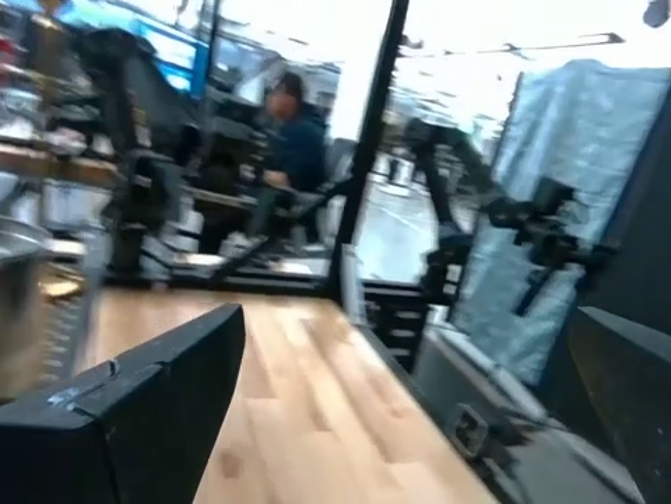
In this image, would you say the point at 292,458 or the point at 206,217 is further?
the point at 206,217

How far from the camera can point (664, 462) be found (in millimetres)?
73

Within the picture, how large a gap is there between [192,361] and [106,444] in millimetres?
23

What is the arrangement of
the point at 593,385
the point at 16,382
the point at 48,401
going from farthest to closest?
1. the point at 16,382
2. the point at 593,385
3. the point at 48,401

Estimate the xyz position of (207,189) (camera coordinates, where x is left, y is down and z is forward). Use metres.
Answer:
(0.155, -0.076, 0.568)

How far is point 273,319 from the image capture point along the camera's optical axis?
74.5 centimetres

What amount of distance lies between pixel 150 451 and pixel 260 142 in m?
0.547

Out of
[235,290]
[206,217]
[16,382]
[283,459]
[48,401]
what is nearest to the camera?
[48,401]

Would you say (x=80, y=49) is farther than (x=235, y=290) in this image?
No

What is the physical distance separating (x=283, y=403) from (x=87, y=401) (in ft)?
1.621

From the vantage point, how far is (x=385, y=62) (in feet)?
2.829

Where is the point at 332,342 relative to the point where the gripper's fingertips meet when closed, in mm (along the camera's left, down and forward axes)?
(23, 122, 607)

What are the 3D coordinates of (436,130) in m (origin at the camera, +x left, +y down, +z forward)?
(-0.254, -0.301, 1.114)

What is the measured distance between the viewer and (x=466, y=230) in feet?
3.554

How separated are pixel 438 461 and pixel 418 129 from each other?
84.7 cm

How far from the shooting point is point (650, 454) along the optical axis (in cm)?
7.7

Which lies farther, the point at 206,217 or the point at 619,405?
the point at 206,217

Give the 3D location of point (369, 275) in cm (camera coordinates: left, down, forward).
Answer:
(-8.6, 5.7, 111.5)

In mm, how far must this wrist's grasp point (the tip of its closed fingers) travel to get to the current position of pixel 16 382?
247

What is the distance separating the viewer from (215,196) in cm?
57.1

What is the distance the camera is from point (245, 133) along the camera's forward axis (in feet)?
1.884

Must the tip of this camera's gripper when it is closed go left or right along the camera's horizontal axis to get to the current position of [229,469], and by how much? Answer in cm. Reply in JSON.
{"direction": "left", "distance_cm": 11.4}

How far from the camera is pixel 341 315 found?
2.718 feet

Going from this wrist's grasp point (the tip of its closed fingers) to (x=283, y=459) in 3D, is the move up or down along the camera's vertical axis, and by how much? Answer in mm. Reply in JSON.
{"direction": "down", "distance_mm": 183}

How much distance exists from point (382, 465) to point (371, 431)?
5.3 cm

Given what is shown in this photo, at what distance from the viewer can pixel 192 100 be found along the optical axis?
609 millimetres

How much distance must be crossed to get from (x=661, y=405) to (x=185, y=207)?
0.547 m
